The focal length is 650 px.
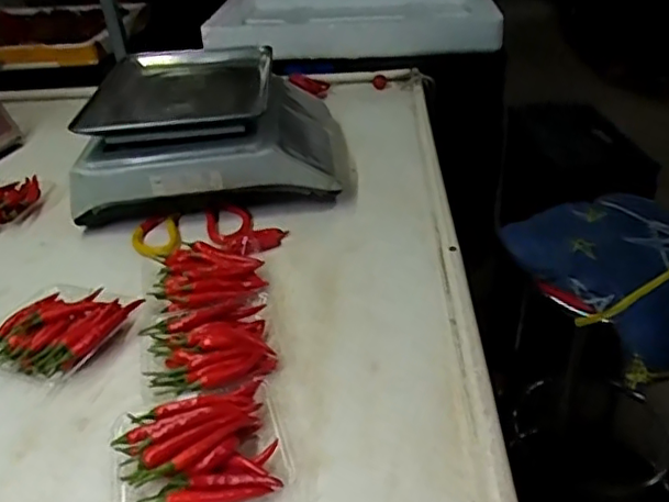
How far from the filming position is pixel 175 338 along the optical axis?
62.3 cm

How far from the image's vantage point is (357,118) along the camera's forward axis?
129.8 cm

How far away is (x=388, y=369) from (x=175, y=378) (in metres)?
0.19

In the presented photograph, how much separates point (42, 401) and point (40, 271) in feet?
0.80

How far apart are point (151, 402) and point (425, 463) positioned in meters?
0.24

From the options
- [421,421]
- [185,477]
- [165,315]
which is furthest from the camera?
[165,315]

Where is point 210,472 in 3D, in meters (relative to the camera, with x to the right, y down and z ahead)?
(-0.090, 0.162, 0.488)

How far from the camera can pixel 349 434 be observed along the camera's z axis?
0.53m

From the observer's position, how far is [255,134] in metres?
0.84

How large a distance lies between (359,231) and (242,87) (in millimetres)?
360

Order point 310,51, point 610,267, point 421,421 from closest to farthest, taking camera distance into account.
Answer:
point 421,421
point 610,267
point 310,51

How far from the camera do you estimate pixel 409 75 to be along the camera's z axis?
1.34m

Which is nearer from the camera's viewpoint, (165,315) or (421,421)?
(421,421)

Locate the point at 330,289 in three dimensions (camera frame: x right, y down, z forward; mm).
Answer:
(-4, 42, 722)

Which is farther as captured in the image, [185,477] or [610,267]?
[610,267]

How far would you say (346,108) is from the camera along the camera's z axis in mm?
1348

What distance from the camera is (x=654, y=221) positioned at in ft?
3.59

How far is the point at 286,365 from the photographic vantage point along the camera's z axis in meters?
0.61

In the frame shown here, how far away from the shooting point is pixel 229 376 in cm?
57.6

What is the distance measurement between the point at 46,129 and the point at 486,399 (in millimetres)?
980

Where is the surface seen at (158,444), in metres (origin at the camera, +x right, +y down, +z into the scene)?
(-0.130, 0.144, 0.503)

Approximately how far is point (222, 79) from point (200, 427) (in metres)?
0.68
